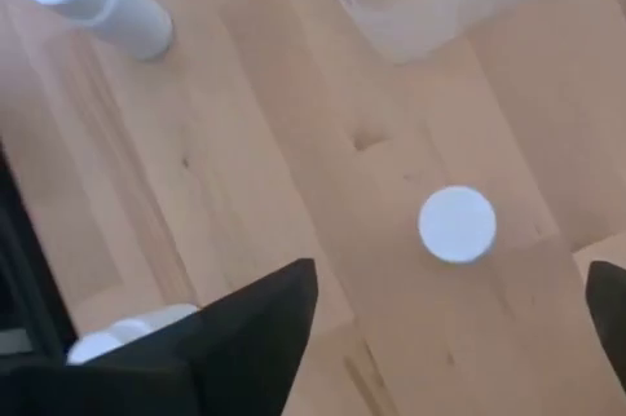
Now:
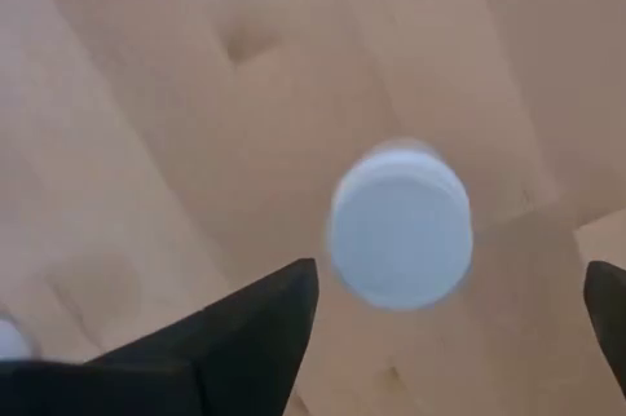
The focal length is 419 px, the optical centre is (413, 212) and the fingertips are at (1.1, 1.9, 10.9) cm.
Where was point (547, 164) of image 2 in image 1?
[549, 208]
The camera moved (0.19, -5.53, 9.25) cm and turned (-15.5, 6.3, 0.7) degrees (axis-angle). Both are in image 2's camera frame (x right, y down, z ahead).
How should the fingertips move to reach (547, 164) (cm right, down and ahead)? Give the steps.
In image 1: (549, 208)
Lens distortion: small
Corrected for the turn = (549, 208) rotated by (15.5, -6.3, -0.7) degrees = (503, 92)
Shift in y = 92 - 164 = -72 px
Pixels from centre = 92 - 212 = -120 px
Depth = (focal length · move down - pixels from centre · move ahead) / shift = (419 · (-5.53) - (-120) · 9.25) / (-72) = (-2317.07 - (-1110)) / (-72) = -1207.07 / (-72) = 16.8 cm
Right of the camera = (x - centre x) · depth / focal length = (547 - 413) · 16.8 / 419 = 5.4 cm
Down from the camera = (y - centre y) · depth / focal length = (164 - 212) · 16.8 / 419 = -1.9 cm
From the fingertips = (right, down, depth) - fingertips = (5.4, -1.9, 16.8) - (1.1, 1.9, 10.9) = (4.3, -3.8, 5.9) cm
Would closing now pinch that exact spot? no
